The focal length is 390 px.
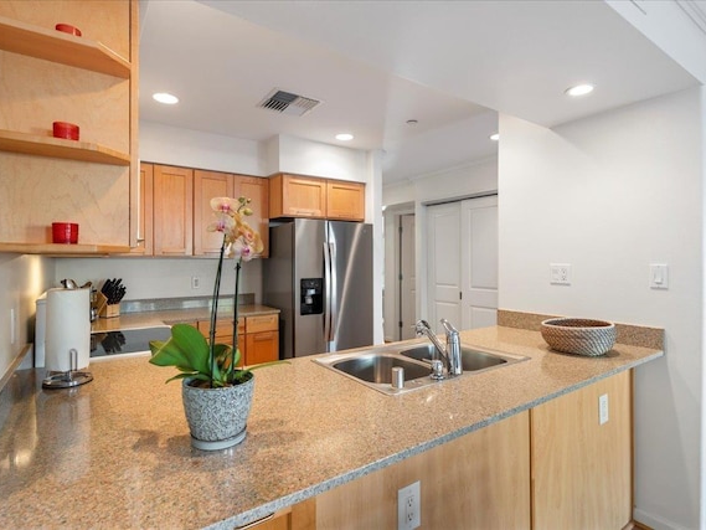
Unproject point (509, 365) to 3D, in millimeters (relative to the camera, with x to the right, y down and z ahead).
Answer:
(634, 408, 1603)

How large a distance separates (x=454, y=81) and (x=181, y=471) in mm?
1702

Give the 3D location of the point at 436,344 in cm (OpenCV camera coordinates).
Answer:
(34, 33, 162)

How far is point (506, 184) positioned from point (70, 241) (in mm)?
2316

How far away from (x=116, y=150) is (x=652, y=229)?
2.28 meters

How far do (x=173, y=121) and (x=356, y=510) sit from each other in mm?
3058

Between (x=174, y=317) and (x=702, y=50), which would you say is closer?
(x=702, y=50)

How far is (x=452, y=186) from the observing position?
4.66 metres

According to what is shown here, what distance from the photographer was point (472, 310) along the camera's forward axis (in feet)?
14.9

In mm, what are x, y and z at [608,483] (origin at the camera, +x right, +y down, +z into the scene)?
(1149, 982, 1780)

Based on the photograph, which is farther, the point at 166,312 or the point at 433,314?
the point at 433,314

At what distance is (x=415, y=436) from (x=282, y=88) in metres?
2.23

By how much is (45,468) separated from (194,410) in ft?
1.00

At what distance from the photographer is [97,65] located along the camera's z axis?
3.77ft

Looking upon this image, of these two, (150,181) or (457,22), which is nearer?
(457,22)

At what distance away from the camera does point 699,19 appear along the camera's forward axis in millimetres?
1674

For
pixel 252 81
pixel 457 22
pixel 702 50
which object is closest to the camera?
pixel 457 22

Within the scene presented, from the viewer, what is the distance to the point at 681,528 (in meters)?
1.82

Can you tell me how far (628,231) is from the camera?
1.99m

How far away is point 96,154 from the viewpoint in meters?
1.10

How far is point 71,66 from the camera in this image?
114 centimetres

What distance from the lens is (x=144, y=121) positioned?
3.07 meters

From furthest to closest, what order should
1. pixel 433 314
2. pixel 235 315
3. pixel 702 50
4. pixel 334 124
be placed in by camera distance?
pixel 433 314 > pixel 334 124 > pixel 702 50 > pixel 235 315
